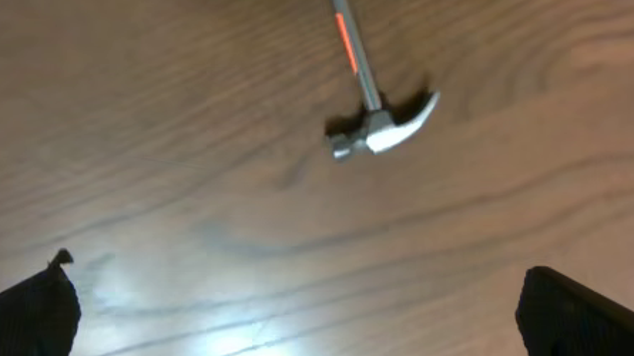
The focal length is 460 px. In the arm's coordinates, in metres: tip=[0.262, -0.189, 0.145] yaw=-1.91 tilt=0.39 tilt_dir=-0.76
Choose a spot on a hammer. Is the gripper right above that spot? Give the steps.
Hammer: pixel (378, 133)
Where the gripper would land: (246, 177)
Offset right in the picture ≈ 0.069 m
Offset up in the picture ≈ 0.025 m
Picture right, in the arm's axes = (cos(yaw), sin(yaw)) = (cos(-1.91), sin(-1.91)) = (-0.333, -0.943)
Picture up, in the arm's axes = (-sin(yaw), cos(yaw)) = (0.943, -0.333)
Move = offset right × picture right + offset up × picture up = 0.069 × (-0.333, -0.943) + 0.025 × (0.943, -0.333) = (0.001, -0.073) m
Goal = tip + move = (0.262, -0.189) + (0.001, -0.073) = (0.263, -0.262) m
Distance to move = √(0.001² + (-0.073)²) = 0.073 m
Lined up (within 0.02 m)? 0.073 ≥ 0.02, so no
